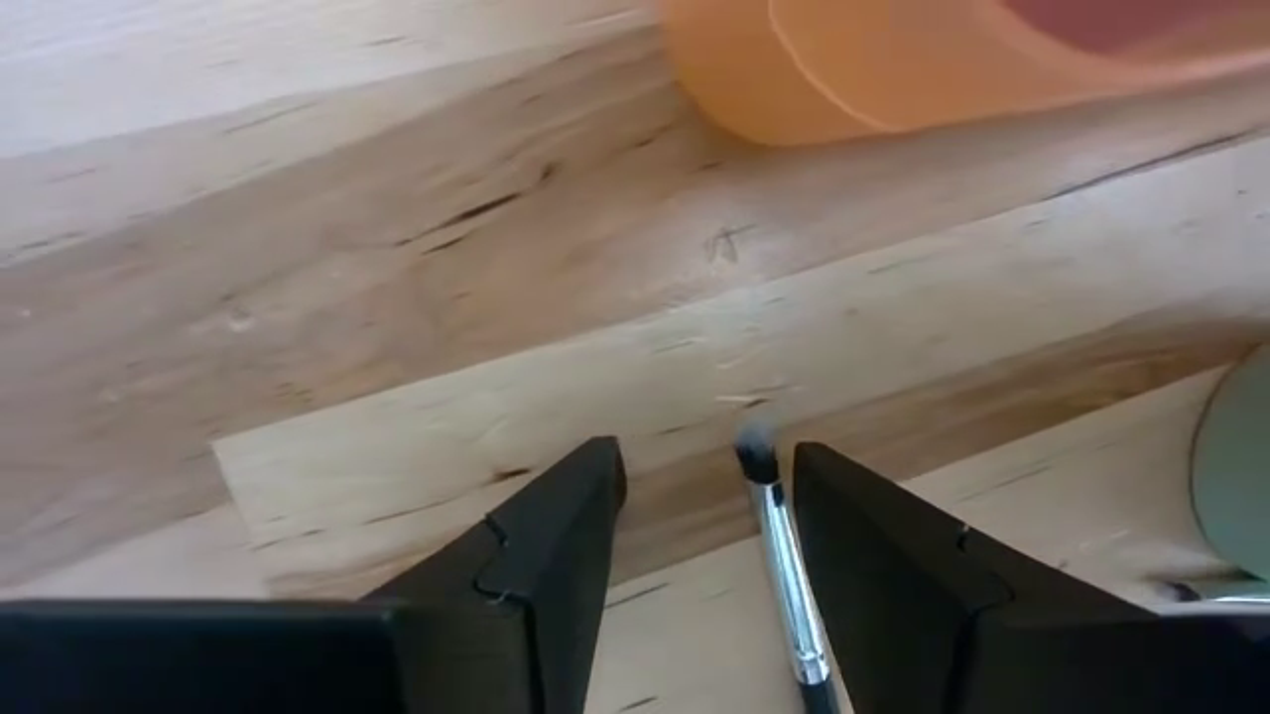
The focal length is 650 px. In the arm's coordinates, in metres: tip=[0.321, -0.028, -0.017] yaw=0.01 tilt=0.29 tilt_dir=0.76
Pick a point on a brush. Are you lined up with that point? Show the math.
Brush: at (757, 449)
Spot straight below the gripper: (698, 474)
Offset right in the image ≈ 0.004 m
Offset up in the image ≈ 0.008 m
Image right, in the arm's axes = (cos(yaw), sin(yaw)) = (cos(0.01), sin(0.01)) = (1.000, 0.010)
Image up, in the arm's axes = (-sin(yaw), cos(yaw)) = (-0.010, 1.000)
Move = offset right × image right + offset up × image up = 0.004 × (1.000, 0.010) + 0.008 × (-0.010, 1.000) = (0.004, 0.008) m
Target = tip + move = (0.321, -0.028) + (0.004, 0.008) = (0.325, -0.020) m
Distance to move = √(0.004² + 0.008²) = 0.009 m
Lined up (within 0.02 m)? 0.009 < 0.02, so yes
